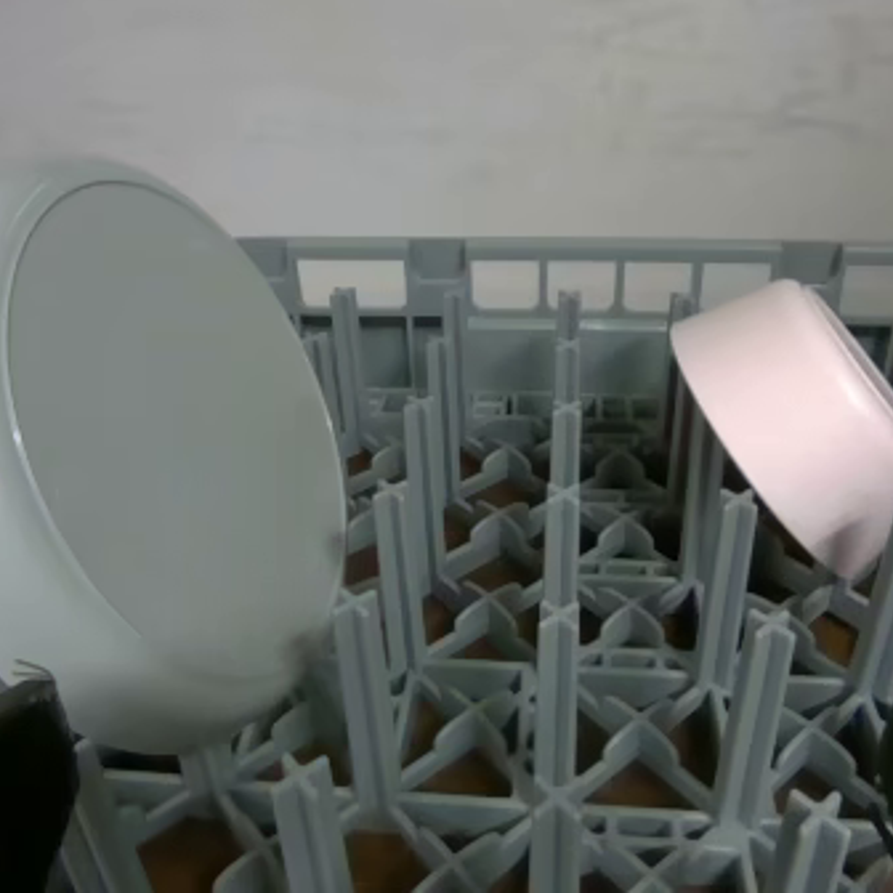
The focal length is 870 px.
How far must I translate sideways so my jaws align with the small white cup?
right by 11.2 cm

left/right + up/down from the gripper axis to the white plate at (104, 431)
left by 9.6 cm, down by 2.5 cm

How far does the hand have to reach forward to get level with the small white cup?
approximately 19.2 cm

